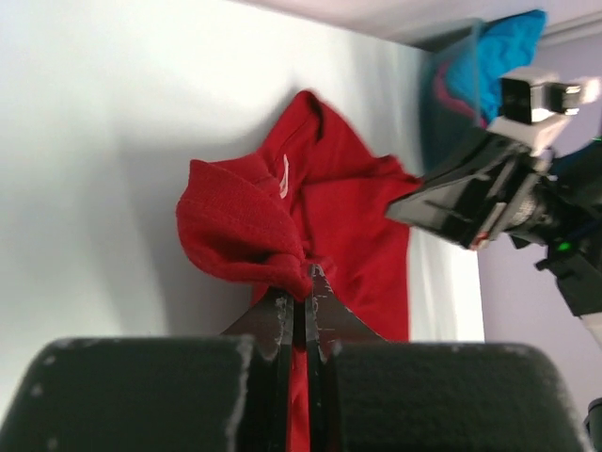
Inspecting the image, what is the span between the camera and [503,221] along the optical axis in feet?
0.993

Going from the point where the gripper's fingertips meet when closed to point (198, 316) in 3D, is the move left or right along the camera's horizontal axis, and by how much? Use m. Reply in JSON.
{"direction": "left", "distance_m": 0.051}

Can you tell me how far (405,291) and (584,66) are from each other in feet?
1.854

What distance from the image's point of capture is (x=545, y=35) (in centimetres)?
62.0

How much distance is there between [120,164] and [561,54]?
29.35 inches

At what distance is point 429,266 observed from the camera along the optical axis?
50.3 centimetres

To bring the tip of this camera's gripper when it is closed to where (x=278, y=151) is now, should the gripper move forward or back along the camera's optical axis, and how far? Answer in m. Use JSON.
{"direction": "forward", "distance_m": 0.091}

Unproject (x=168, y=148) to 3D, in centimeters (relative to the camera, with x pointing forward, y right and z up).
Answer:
(17.6, -6.4, 3.7)

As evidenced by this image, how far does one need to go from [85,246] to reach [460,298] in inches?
24.64

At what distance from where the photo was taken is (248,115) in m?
0.222

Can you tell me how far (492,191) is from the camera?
29.7 cm

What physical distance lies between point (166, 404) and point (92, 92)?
0.503ft

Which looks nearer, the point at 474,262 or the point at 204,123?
the point at 204,123

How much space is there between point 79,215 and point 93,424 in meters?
0.132

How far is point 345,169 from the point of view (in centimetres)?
30.1

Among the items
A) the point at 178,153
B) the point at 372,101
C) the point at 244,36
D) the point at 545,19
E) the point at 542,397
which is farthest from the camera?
the point at 545,19

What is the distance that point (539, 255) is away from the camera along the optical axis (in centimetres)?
73.1

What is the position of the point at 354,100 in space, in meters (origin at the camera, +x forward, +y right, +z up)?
(0.337, 0.047, 0.115)

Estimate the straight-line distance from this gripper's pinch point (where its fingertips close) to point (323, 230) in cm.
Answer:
12.7

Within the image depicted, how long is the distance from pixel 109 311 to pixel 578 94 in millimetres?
363

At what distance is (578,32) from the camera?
23.52 inches

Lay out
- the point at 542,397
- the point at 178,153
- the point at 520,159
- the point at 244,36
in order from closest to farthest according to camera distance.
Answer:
the point at 542,397 < the point at 178,153 < the point at 244,36 < the point at 520,159

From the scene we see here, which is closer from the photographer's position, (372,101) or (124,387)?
(124,387)

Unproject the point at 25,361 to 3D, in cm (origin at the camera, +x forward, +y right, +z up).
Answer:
(12.7, -9.6, -4.7)

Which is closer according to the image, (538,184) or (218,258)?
(218,258)

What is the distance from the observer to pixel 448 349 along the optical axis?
3.4 cm

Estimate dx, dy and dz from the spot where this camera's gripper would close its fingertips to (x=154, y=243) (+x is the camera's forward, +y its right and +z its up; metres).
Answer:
(0.020, -0.066, 0.010)
